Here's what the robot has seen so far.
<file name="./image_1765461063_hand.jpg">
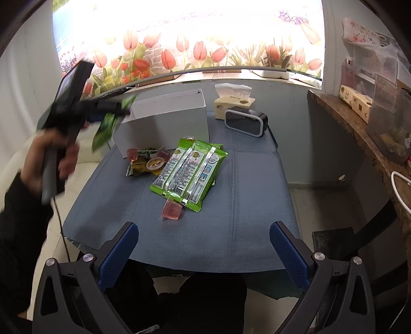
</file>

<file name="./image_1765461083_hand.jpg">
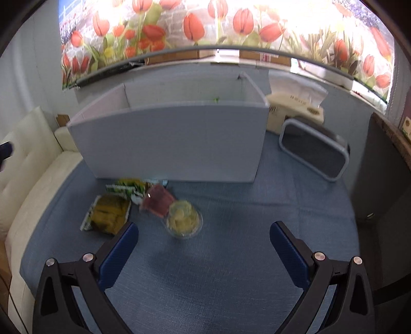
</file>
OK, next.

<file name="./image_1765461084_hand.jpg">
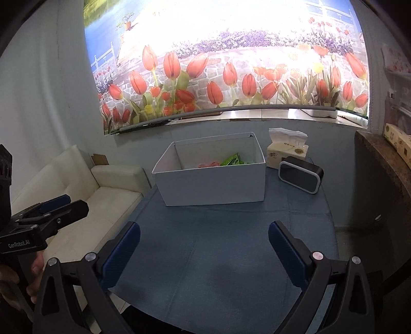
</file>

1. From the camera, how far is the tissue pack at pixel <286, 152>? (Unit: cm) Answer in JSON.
{"result_cm": 44.3}
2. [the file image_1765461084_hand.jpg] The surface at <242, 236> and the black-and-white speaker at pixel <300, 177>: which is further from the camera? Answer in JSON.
{"result": "black-and-white speaker at pixel <300, 177>"}
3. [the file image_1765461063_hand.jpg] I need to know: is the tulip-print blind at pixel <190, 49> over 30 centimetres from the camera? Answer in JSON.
{"result": true}
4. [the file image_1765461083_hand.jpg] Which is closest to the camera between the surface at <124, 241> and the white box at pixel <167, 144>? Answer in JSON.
{"result": "surface at <124, 241>"}
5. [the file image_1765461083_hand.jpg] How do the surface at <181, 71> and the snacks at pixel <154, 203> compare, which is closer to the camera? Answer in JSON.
{"result": "snacks at pixel <154, 203>"}
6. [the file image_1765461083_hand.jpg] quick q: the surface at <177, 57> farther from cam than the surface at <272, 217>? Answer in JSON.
{"result": true}
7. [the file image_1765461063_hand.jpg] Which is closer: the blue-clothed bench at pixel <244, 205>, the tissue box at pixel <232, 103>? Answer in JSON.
{"result": "blue-clothed bench"}
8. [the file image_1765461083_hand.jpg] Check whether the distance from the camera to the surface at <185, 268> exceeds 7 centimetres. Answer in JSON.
{"result": true}
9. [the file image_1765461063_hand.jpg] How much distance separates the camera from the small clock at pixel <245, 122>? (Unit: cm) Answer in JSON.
{"result_cm": 45.5}
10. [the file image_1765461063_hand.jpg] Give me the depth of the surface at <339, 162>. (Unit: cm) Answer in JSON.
{"result_cm": 79.4}
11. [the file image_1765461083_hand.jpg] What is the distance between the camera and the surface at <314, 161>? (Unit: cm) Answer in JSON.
{"result_cm": 22.6}
